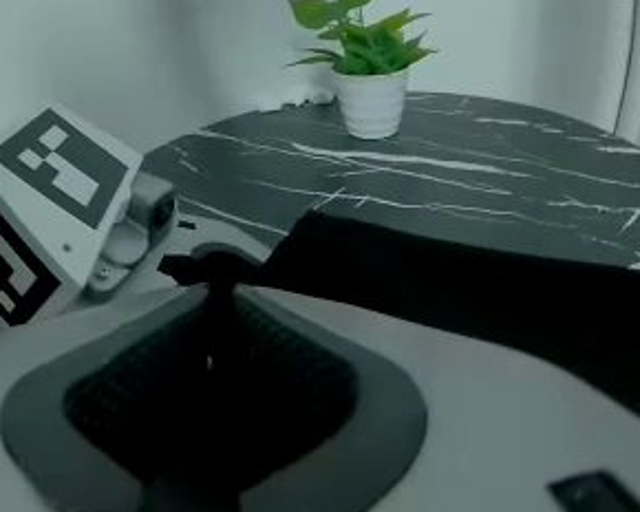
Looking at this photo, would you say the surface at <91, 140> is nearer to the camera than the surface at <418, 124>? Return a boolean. true
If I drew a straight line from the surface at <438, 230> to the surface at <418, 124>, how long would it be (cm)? 23.1 cm
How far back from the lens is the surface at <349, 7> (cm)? 32.7 cm
